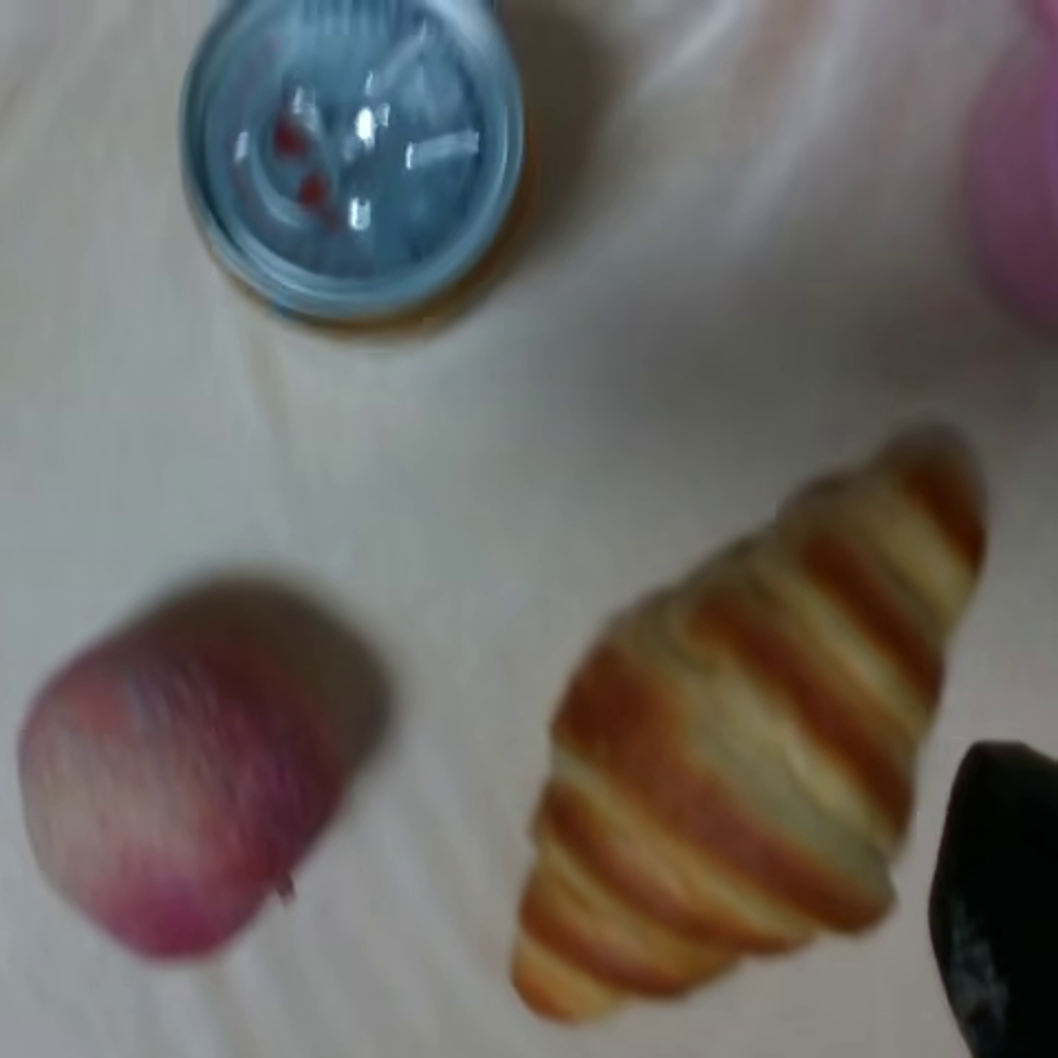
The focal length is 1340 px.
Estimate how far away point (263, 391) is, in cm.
32.8
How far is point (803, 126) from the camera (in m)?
0.313
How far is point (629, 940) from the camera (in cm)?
29.8
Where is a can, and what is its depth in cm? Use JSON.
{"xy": [355, 153], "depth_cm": 23.4}
